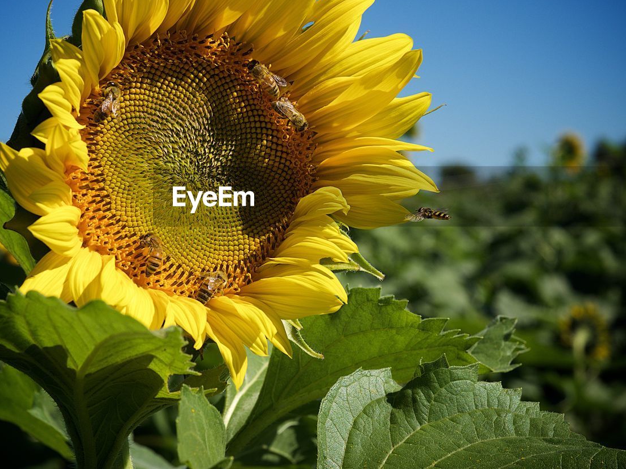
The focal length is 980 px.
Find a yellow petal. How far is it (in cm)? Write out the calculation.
Pixel: (371, 170)
Endpoints: (317, 167), (435, 185)
Size in pixels = sqrt((435 - 317)**2 + (185 - 167)**2) = 119 px
True size ~ 4.0 cm
Depth = focal length * true size / size in pixels = 980 * 4.0 / 119 = 32.9 cm
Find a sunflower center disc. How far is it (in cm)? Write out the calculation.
Pixel: (192, 152)
Endpoints: (188, 38), (188, 294)
Size in pixels = 294 - 38 = 256 px
True size ~ 8.6 cm
Depth = focal length * true size / size in pixels = 980 * 8.6 / 256 = 32.9 cm
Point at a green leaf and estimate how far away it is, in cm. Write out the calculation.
Pixel: (343, 355)
Endpoints: (225, 414), (446, 320)
Size in pixels = sqrt((446 - 225)**2 + (414 - 320)**2) = 240 px
True size ~ 7.8 cm
Depth = focal length * true size / size in pixels = 980 * 7.8 / 240 = 31.9 cm
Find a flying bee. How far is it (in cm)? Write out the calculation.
Pixel: (428, 214)
Endpoints: (406, 216), (450, 215)
Size in pixels = sqrt((450 - 406)**2 + (216 - 215)**2) = 44 px
True size ~ 1.6 cm
Depth = focal length * true size / size in pixels = 980 * 1.6 / 44 = 35.6 cm
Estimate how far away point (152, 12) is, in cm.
30.9
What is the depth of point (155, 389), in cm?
27.1
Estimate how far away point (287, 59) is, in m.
0.338
